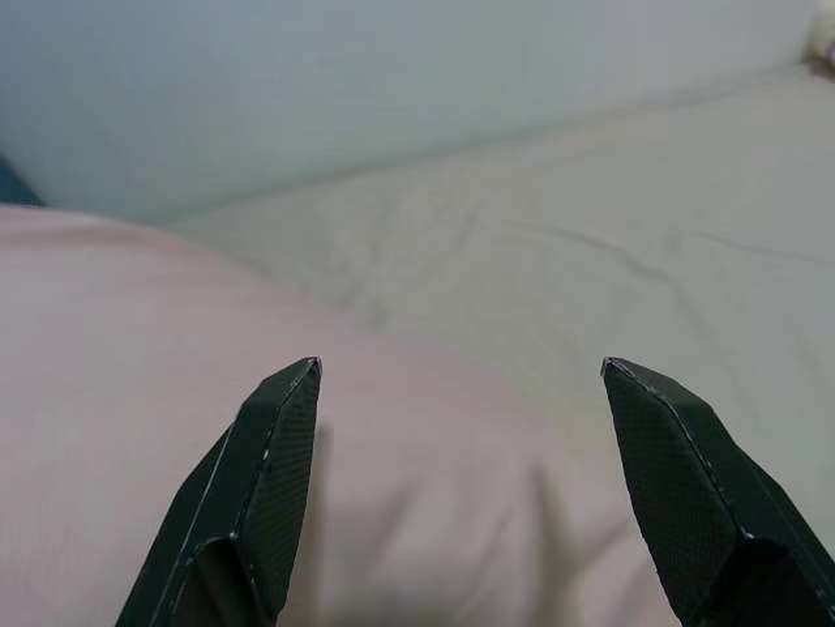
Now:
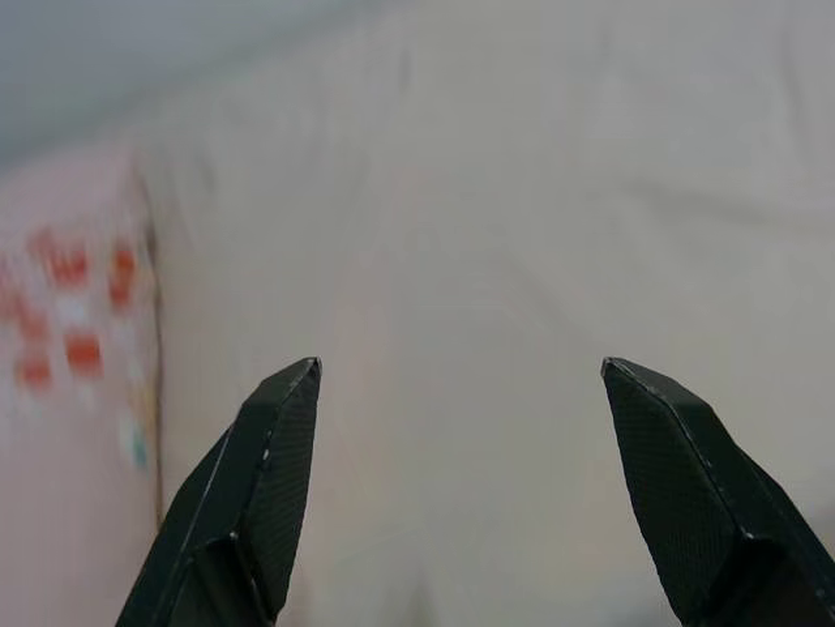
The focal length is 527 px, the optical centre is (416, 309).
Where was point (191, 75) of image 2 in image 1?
[297, 179]
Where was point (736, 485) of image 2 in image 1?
on the gripper
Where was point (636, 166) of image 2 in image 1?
hidden
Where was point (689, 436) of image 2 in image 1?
on the gripper
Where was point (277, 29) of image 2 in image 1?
[380, 151]
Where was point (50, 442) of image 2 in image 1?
out of view
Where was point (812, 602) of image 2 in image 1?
on the gripper
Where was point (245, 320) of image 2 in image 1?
hidden
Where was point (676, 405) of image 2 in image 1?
on the gripper
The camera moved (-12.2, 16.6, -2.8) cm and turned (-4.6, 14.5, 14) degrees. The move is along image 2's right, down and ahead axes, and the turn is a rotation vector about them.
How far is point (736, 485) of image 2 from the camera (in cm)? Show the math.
Match in image 1: it moves with the camera, so can't triangulate
Estimated depth ≈ 7.1 cm
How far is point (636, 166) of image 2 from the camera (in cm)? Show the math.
Match in image 1: hidden, so can't triangulate
Estimated depth ≈ 48.5 cm
